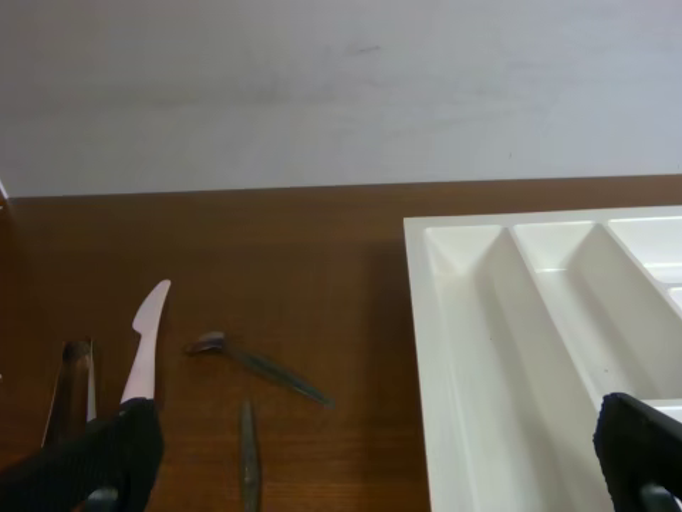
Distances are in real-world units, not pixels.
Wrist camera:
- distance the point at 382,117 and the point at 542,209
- 21.8 cm.
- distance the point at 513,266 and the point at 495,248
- 2.9 cm.
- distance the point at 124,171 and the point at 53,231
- 11.2 cm.
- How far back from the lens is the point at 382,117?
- 56.0 cm.
